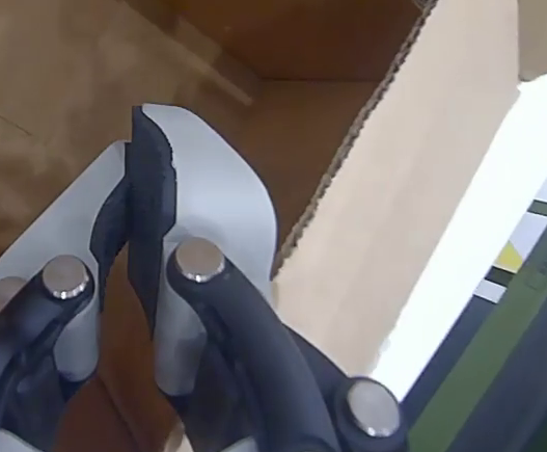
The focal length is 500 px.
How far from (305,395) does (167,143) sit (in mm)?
56

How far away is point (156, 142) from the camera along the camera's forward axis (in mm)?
104

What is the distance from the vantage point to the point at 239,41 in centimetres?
29.7

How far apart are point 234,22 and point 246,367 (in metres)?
0.241

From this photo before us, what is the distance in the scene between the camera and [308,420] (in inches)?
2.82

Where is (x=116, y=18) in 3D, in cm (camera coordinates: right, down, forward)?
(-9.2, -12.3, 27.3)

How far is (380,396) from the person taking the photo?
0.081m

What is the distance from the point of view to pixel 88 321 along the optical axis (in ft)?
0.280

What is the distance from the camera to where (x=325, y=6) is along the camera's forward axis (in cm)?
22.7

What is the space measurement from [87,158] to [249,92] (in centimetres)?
11.8

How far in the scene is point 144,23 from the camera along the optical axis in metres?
0.284

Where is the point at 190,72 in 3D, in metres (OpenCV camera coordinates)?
(-0.053, -0.097, 0.309)

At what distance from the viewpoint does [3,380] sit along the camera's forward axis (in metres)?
0.068

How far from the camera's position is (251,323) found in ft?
0.266

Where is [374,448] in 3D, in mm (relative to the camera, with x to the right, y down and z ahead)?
(13, 29, 75)
